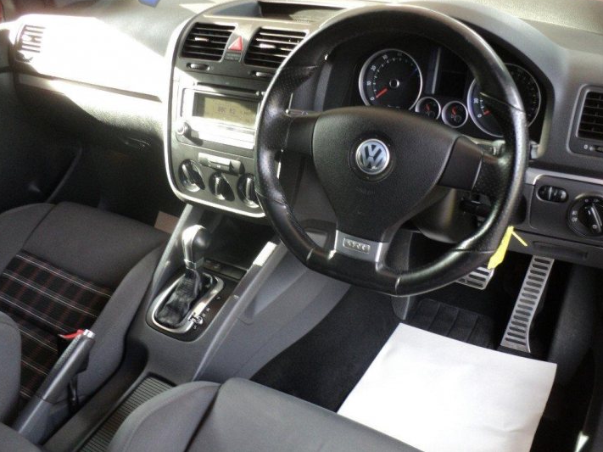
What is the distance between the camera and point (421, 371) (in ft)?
5.01

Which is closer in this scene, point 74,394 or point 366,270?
point 366,270

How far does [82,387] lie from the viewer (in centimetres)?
135

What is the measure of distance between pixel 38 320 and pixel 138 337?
28cm

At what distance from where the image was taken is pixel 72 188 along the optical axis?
2261 mm

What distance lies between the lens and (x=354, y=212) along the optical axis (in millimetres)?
1011

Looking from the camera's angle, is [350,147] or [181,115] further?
[181,115]

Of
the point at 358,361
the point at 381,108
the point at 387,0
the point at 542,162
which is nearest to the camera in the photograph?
the point at 381,108

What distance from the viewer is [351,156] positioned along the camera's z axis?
100 cm

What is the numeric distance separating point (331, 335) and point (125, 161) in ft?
3.36

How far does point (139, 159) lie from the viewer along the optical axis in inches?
87.4

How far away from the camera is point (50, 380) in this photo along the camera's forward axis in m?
1.26

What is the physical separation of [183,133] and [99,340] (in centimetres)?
47

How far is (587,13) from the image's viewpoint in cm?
128

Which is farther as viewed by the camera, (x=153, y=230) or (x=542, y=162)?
(x=153, y=230)

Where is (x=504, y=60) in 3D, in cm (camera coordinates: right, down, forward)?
(35, -28, 113)

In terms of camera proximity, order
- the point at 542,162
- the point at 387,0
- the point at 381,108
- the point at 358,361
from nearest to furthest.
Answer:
the point at 381,108 < the point at 542,162 < the point at 387,0 < the point at 358,361

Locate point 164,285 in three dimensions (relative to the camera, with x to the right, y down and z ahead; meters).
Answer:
(-0.31, 0.13, 1.46)

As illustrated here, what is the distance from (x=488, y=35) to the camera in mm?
1052

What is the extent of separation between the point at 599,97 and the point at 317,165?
1.60ft

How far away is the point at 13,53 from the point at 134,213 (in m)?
0.65

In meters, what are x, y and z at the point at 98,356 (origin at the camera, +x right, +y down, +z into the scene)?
(-0.42, 0.27, 1.37)

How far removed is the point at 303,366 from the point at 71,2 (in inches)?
54.6
